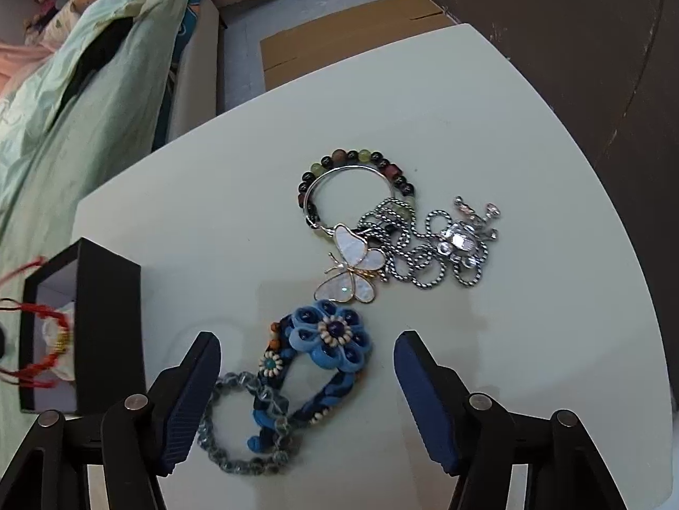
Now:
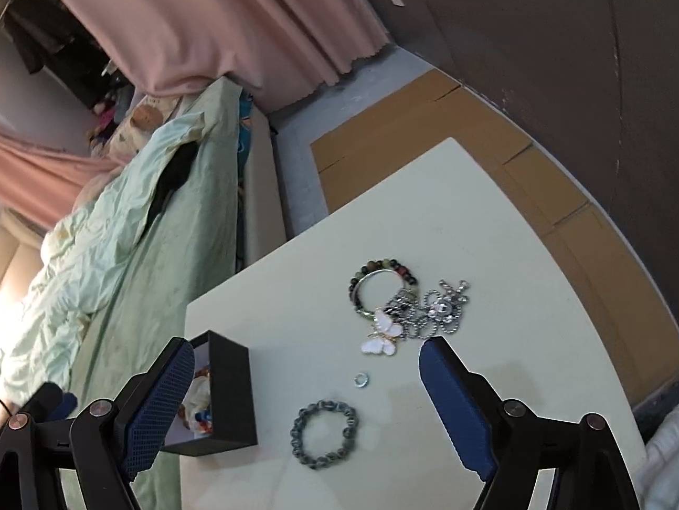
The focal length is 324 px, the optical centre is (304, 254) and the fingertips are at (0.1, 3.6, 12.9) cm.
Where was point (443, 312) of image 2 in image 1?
[462, 247]
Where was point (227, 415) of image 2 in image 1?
[97, 366]
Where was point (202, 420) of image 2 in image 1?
[61, 373]
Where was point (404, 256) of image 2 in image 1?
[395, 152]
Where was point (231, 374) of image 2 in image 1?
[109, 305]
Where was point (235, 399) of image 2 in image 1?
[112, 343]
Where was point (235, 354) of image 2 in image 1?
[119, 275]
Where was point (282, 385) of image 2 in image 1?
[187, 319]
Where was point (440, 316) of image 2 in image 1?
[457, 255]
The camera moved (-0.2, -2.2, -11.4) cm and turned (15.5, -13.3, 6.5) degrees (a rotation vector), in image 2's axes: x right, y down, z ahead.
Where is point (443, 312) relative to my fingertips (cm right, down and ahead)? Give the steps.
In image 1: (462, 247)
Lens distortion: significant, but it mostly cancels in the depth
Without the rotation = (462, 247) rotated by (-15.5, 13.3, -6.5) degrees = (579, 316)
Disparity in x = 579 − 443 = 136 px
Pixels from centre = 579 − 304 = 275 px
Depth = (focal length × move right − pixels from centre × move ahead) ÷ disparity = (324 × (-0.2) − 275 × (-11.4)) ÷ 136 = (-64.8 − (-3135)) ÷ 136 = 3070.2 ÷ 136 = 22.6 cm
Right of the camera ≈ 10.4 cm
Down from the camera ≈ 4.4 cm
Offset = (right, down, depth) − fingertips = (10.4, 4.4, 22.6) − (0.1, 3.6, 12.9) = (10.3, 0.8, 9.7) cm
Would closing now pinch that exact spot? no
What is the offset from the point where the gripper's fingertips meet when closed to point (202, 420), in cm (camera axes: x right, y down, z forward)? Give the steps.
In image 1: (61, 373)
Lens distortion: significant, but it mostly cancels in the depth
Without the rotation = (61, 373) rotated by (-15.5, 13.3, -6.5) degrees = (156, 485)
Disparity in y = 485 − 420 = 65 px
Pixels from centre = 485 − 254 = 231 px
Depth = (focal length × move down − pixels from centre × move ahead) ÷ disparity = (324 × (-2.2) − 231 × (-11.4)) ÷ 65 = (-712.8 − (-2633.4)) ÷ 65 = 1920.6 ÷ 65 = 29.5 cm
Right of the camera ≈ -10.8 cm
Down from the camera ≈ 17.4 cm
Offset = (right, down, depth) − fingertips = (-10.8, 17.4, 29.5) − (0.1, 3.6, 12.9) = (-10.9, 13.8, 16.6) cm
Would closing now pinch that exact spot? no
